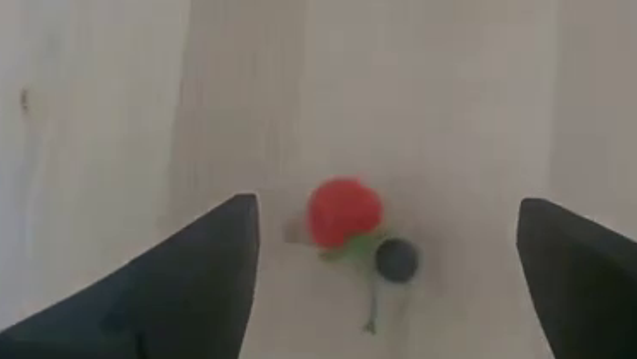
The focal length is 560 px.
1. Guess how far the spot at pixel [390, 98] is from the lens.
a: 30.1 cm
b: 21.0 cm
b
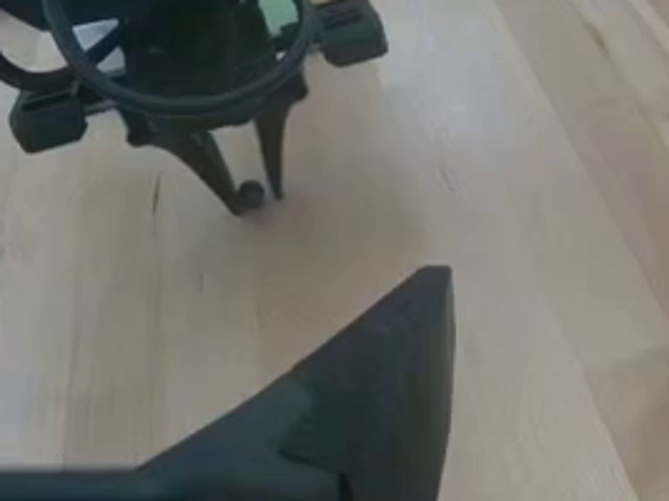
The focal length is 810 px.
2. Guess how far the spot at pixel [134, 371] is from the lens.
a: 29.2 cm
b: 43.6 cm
b
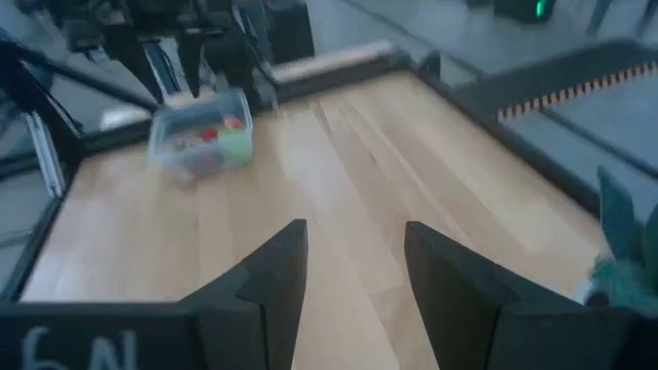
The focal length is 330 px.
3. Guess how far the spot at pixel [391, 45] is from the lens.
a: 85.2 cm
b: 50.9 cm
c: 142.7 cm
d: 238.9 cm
a
